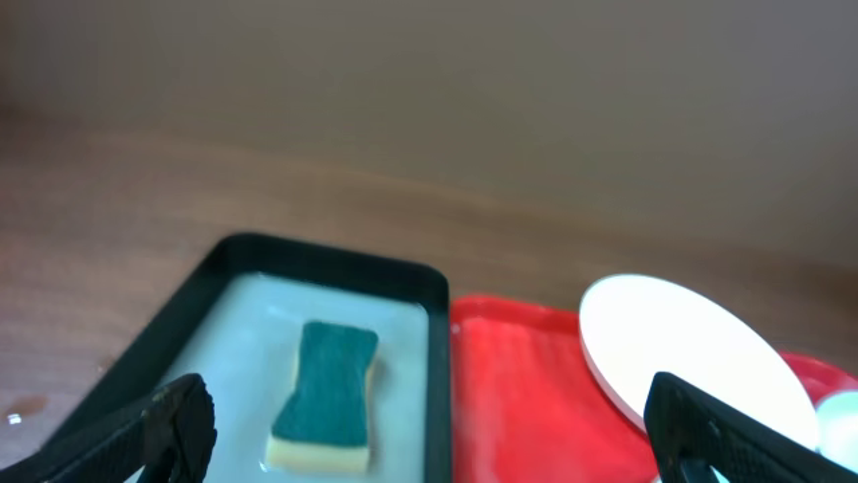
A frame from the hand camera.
In a left-right mirrored copy of this photo, which side shows the white plate located at [657, 329], left or right? Left
Shifting the gripper to the camera's right: is that moving closer to the sponge? No
